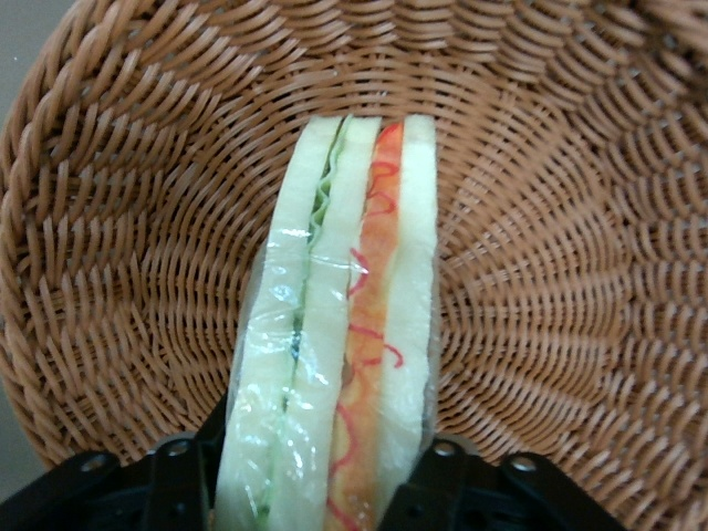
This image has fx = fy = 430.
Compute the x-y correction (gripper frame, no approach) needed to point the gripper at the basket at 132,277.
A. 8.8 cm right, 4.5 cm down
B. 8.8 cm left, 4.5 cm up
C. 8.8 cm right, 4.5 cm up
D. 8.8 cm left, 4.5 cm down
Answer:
B
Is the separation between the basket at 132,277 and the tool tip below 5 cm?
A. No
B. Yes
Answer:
A
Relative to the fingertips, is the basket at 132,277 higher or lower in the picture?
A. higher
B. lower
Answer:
A
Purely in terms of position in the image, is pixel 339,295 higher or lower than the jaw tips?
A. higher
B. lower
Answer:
A
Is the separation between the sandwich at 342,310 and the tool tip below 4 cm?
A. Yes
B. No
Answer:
B
